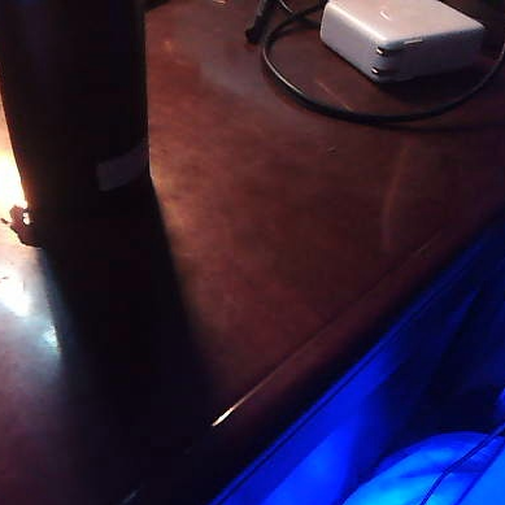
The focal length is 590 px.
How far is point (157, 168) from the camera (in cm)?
31.5
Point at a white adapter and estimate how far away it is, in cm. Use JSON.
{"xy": [395, 39], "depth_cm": 36.8}
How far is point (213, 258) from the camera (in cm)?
26.3
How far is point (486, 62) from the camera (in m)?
0.404
